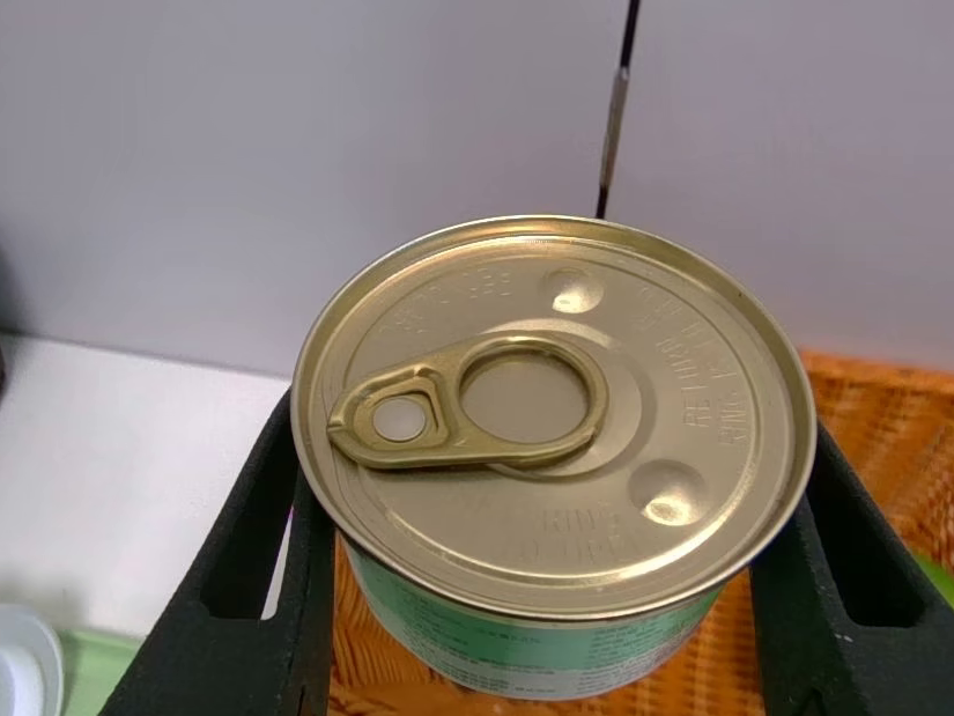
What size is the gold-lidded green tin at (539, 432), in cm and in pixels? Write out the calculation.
Actual span: about 7.8 cm
Endpoints: (381, 621), (691, 253)
Span in the image = sqrt((691 - 381)^2 + (621 - 253)^2) = 481 px
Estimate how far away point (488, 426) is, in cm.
10.9
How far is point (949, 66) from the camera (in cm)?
22.8
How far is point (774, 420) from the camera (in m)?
0.107
